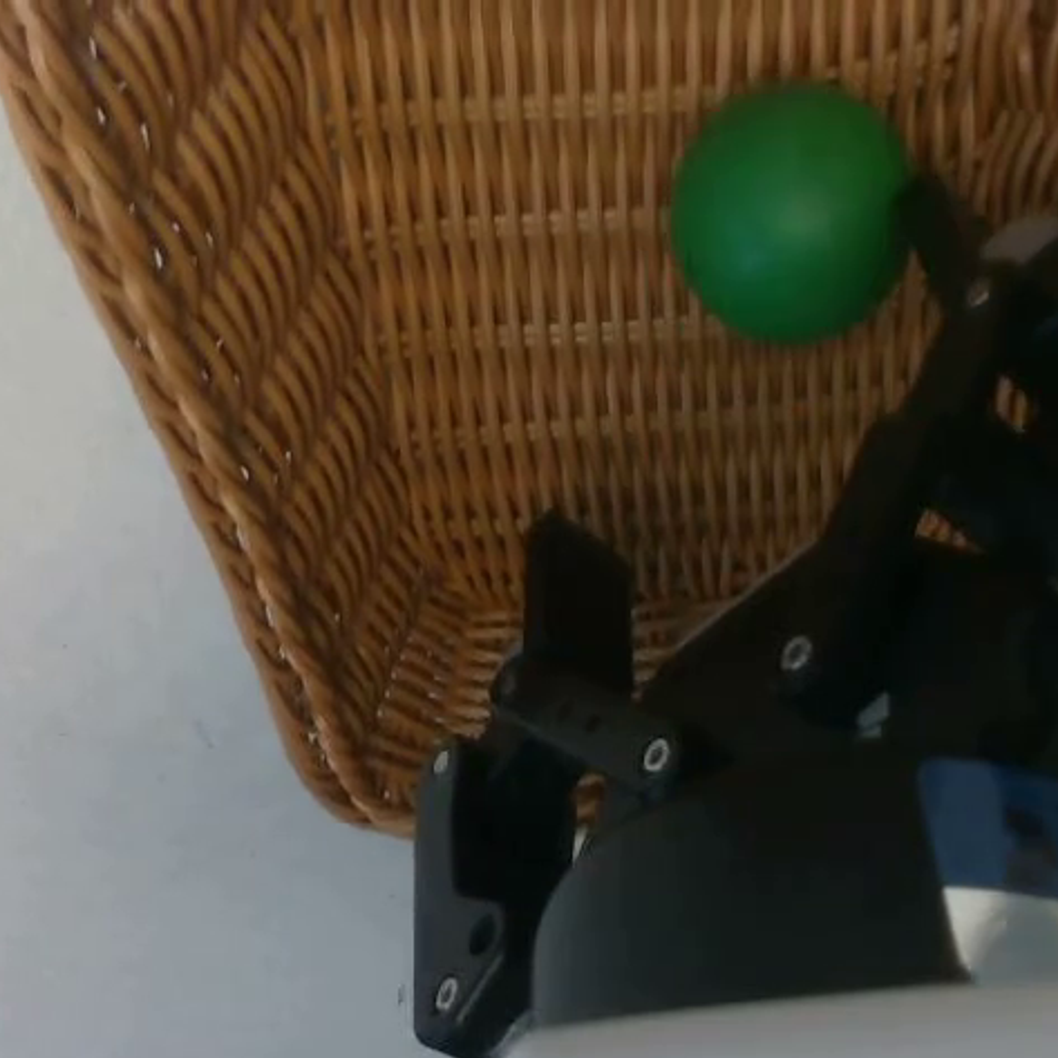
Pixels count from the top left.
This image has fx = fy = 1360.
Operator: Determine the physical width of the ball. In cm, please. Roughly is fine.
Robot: My estimate is 4 centimetres.
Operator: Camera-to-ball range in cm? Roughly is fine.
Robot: Estimated at 25 centimetres.
